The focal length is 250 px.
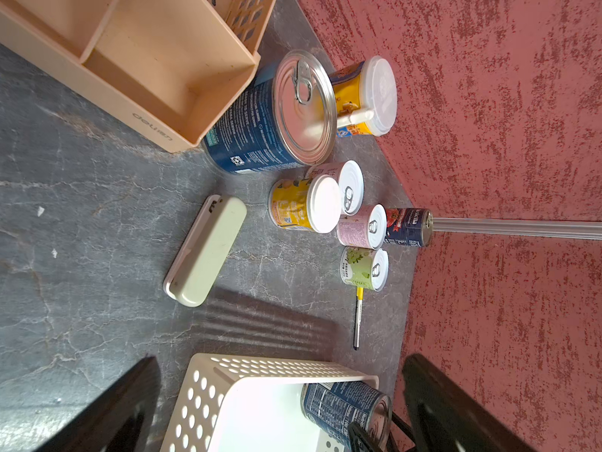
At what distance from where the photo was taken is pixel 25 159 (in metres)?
0.156

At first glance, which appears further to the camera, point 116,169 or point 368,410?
point 368,410

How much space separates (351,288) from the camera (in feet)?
1.747

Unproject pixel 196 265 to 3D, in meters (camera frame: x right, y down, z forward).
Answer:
(-0.093, 0.033, 0.218)

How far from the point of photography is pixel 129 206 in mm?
207

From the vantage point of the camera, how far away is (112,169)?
0.195m

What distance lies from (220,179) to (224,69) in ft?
0.354

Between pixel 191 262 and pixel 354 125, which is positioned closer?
pixel 191 262

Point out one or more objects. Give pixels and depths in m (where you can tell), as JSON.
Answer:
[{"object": "green-labelled white-lidded can", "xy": [365, 270], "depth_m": 0.460}, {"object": "yellow-capped pen", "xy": [358, 317], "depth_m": 0.547}, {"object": "shallow white perforated plastic basket", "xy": [267, 365]}]

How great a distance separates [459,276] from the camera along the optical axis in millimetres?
844

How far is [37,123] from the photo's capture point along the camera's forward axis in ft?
0.524

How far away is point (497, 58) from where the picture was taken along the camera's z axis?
399mm

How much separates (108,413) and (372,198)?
0.574 metres

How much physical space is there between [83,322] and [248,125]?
0.639 feet

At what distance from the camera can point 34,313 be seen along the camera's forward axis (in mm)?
163

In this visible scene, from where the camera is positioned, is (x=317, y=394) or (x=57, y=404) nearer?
(x=57, y=404)

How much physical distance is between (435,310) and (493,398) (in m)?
0.231

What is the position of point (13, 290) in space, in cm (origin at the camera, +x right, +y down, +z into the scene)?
(-19.3, 4.1, 15.5)
